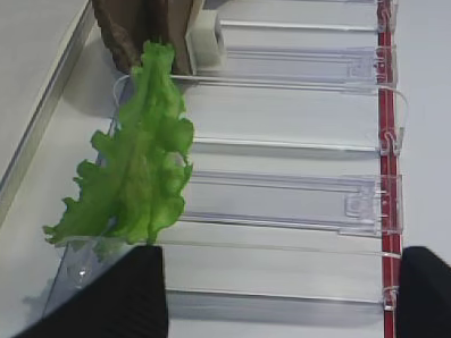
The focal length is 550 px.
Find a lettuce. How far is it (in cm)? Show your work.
Pixel: (136, 167)
Opposite edges: (93, 136), (186, 184)
Apparent size = √((186 - 93)² + (184 - 136)²) = 105 px
Physical size ≈ 4.7 cm
Distance = focal length · physical size / apparent size = 550 · 4.7 / 105 = 24.6 cm
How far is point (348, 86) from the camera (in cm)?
37.2
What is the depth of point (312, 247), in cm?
30.1
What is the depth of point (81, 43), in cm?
39.4
